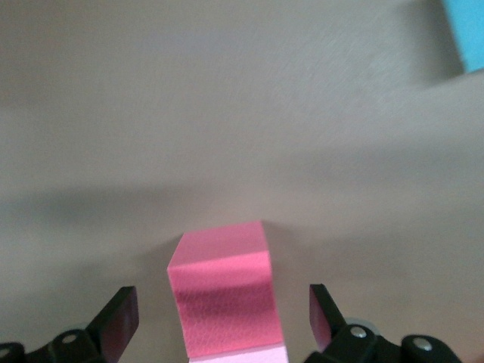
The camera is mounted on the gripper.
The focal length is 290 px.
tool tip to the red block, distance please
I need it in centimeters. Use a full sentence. The distance separating the red block from the fingertips is 0.7 cm.
